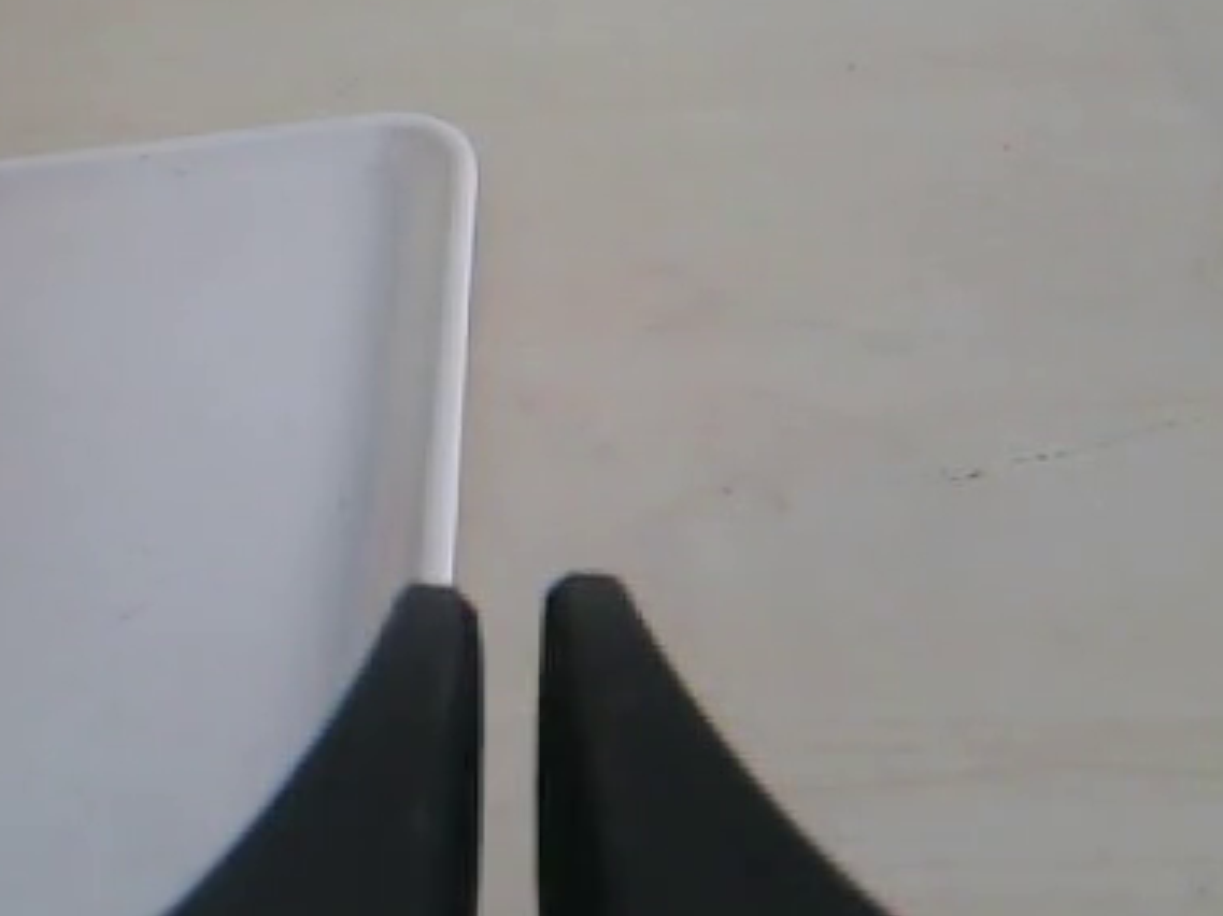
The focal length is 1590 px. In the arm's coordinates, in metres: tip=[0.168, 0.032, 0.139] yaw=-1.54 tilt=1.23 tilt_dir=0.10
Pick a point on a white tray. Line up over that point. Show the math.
White tray: pixel (1, 630)
Going straight down, the gripper lands: below the picture
Offset right in the picture ≈ -0.139 m
Offset up in the picture ≈ 0.147 m
Picture right, in the arm's axes = (cos(yaw), sin(yaw)) = (cos(-1.54), sin(-1.54)) = (0.031, -1.000)
Picture up, in the arm's axes = (-sin(yaw), cos(yaw)) = (1.000, 0.031)
Move = offset right * picture right + offset up * picture up = -0.139 * (0.031, -1.000) + 0.147 * (1.000, 0.031) = (0.143, 0.144) m
Goal = tip + move = (0.168, 0.032) + (0.143, 0.144) = (0.311, 0.176) m
Distance to move = sqrt(0.143^2 + 0.144^2) = 0.203 m
Lined up already (within 0.02 m)? 0.203 >= 0.02, so no
